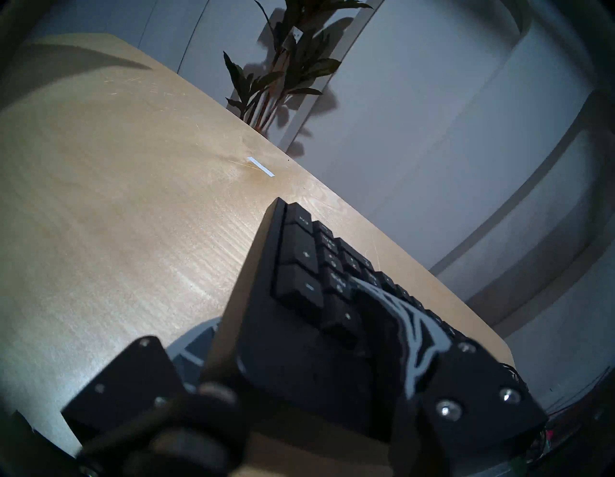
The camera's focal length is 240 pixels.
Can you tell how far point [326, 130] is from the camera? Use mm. Its depth is about 1577 millimetres.
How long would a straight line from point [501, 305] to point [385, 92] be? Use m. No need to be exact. Straight line: 1.70 metres.
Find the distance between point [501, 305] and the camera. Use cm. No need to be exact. 152 centimetres, roughly.
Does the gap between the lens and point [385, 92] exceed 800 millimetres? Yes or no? yes
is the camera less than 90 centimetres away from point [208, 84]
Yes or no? no
